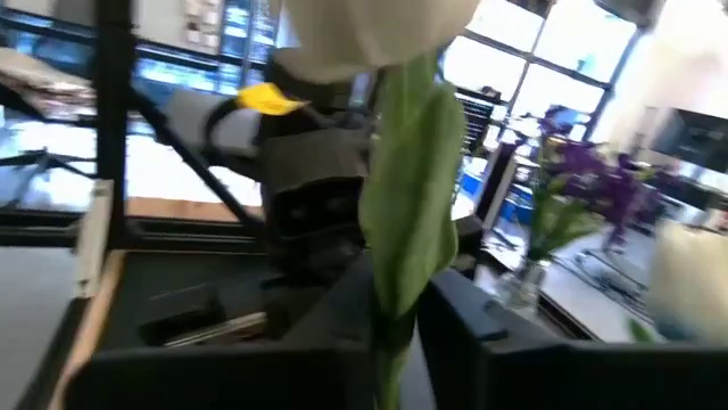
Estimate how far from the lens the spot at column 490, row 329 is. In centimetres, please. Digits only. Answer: 6
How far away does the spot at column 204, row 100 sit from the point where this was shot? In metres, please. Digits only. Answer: 1.24
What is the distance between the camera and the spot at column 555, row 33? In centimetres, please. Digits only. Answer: 405
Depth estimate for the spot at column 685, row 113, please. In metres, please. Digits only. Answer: 3.01
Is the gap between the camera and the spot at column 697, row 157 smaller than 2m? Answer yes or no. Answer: No.
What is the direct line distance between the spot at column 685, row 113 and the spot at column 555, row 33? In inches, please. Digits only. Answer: 64
